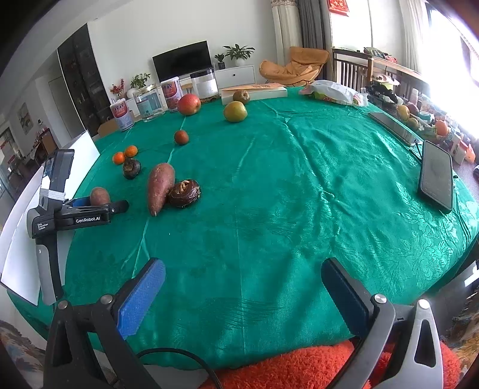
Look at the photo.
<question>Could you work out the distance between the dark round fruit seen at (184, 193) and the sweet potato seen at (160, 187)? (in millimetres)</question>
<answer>37</answer>
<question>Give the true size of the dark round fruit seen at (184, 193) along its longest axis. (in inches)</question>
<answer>1.9</answer>
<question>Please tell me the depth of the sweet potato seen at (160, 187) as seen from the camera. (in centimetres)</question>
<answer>22.7</answer>
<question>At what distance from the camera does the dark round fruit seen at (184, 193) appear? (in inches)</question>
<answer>8.8</answer>
